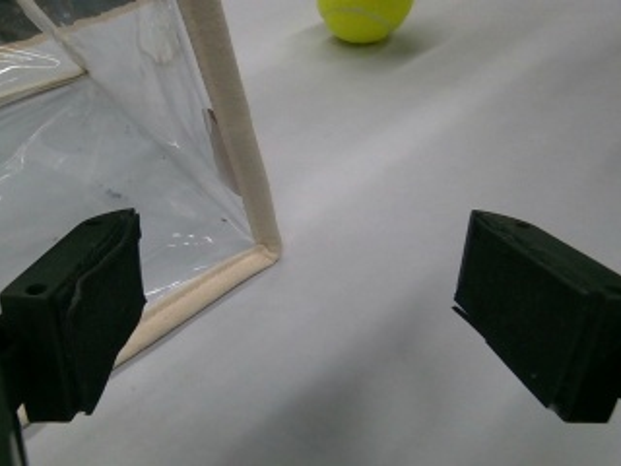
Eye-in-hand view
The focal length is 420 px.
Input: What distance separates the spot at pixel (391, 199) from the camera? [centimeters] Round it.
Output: 20
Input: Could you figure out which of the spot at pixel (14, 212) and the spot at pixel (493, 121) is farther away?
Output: spot at pixel (493, 121)
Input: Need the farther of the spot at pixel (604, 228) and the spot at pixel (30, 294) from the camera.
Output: spot at pixel (604, 228)
